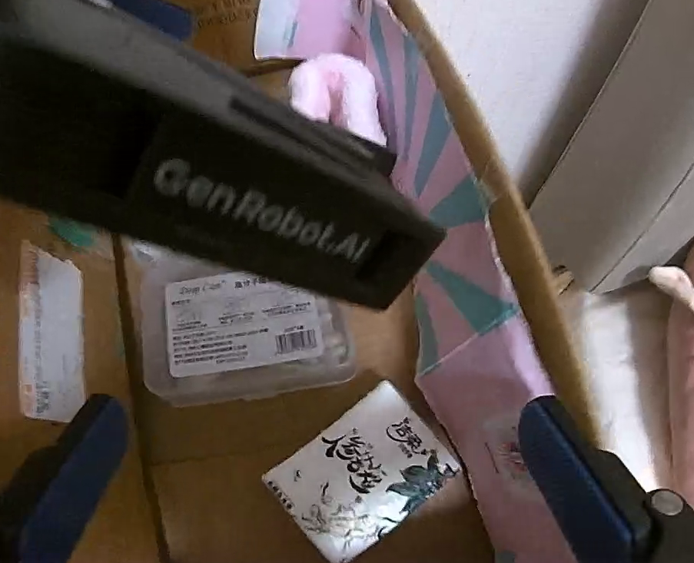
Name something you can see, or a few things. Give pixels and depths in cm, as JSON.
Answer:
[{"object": "printed tissue pack", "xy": [370, 480], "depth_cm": 17.1}]

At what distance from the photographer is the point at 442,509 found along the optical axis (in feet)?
0.541

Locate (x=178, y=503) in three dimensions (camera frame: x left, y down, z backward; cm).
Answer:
(7.2, 9.9, -18.2)

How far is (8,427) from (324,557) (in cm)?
12.4

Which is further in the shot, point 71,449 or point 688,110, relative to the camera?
point 688,110

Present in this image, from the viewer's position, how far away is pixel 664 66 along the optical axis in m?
0.235

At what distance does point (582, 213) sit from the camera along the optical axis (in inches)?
15.36

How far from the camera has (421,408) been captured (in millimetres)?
183

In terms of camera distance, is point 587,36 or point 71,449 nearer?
point 71,449

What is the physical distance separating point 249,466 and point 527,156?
1.051 feet

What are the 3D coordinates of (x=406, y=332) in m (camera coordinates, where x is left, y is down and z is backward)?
(-0.025, 0.021, -0.198)

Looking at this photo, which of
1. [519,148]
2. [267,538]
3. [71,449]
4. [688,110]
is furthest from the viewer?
[519,148]

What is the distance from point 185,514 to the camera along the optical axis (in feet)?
0.589

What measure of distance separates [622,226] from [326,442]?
0.315m

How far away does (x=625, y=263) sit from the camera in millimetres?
372

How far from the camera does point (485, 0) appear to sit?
226 mm

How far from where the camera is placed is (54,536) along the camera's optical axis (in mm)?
65

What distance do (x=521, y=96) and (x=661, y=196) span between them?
13.2 centimetres
